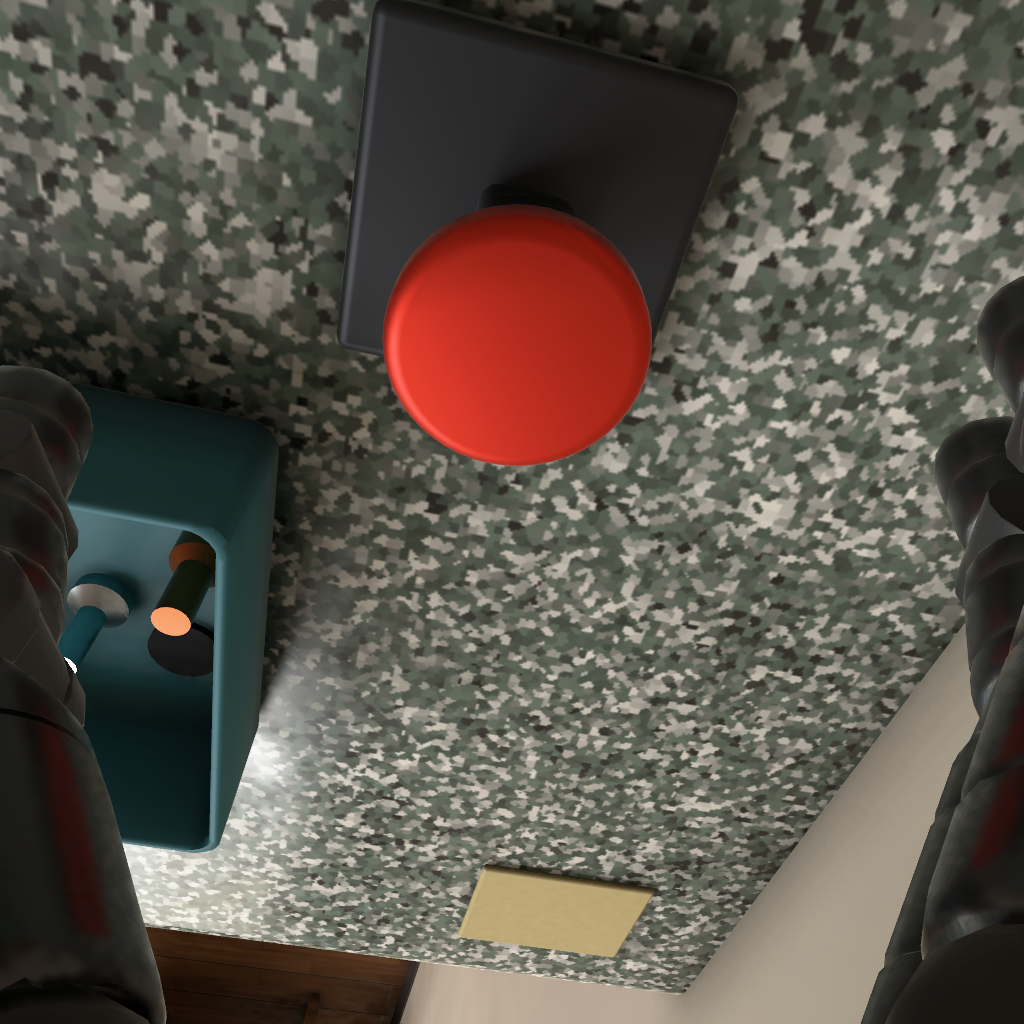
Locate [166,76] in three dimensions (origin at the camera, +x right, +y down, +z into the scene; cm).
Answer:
(-8.8, -11.1, 21.2)

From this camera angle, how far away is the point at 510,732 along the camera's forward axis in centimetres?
35.9

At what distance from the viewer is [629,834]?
402mm

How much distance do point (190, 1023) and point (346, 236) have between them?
2.688 metres

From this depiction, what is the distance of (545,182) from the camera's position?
0.692 ft

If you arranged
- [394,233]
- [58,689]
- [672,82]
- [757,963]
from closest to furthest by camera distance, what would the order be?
[58,689], [672,82], [394,233], [757,963]

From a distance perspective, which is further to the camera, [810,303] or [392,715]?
[392,715]

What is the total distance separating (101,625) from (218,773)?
0.070m

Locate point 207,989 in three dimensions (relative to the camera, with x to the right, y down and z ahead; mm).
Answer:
(-800, 1254, 2182)

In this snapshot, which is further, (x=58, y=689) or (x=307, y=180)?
(x=307, y=180)

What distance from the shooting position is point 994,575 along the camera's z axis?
4.01 inches

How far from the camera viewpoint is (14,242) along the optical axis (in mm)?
237

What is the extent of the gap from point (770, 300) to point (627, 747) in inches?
8.11

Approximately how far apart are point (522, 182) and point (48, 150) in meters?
0.128

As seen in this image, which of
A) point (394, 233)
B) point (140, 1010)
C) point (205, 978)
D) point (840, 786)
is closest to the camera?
point (140, 1010)

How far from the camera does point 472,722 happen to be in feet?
1.168

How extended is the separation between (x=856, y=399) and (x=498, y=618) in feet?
0.489

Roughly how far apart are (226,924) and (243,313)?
1.196 feet

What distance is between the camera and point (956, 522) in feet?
0.396

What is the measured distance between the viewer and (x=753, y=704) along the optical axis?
0.346 metres

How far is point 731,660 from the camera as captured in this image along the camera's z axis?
1.087 feet

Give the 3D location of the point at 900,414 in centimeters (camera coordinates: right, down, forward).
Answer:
(12.4, -3.1, 26.5)

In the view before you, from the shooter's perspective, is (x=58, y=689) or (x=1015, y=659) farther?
(x=58, y=689)
